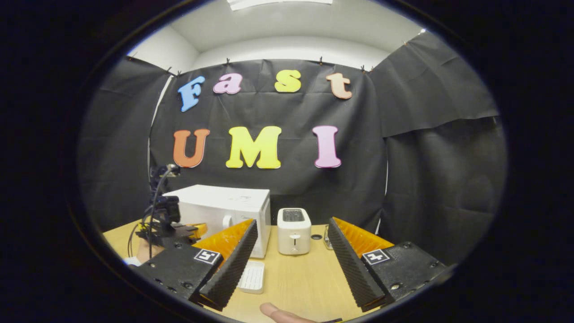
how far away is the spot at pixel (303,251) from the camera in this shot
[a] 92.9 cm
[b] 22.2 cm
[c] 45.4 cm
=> c
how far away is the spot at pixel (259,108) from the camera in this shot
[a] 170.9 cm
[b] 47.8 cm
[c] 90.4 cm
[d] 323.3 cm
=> c
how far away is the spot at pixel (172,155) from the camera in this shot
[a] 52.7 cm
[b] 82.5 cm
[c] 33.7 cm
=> b
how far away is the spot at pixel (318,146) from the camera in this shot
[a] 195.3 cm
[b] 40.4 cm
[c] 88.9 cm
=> c
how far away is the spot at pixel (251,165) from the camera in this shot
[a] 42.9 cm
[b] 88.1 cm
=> b
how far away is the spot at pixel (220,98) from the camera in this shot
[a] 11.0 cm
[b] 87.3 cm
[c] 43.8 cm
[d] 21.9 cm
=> b
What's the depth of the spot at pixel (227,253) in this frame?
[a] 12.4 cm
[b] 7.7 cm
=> b
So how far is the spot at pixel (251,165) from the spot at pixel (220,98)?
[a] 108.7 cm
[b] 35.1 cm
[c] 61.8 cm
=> c
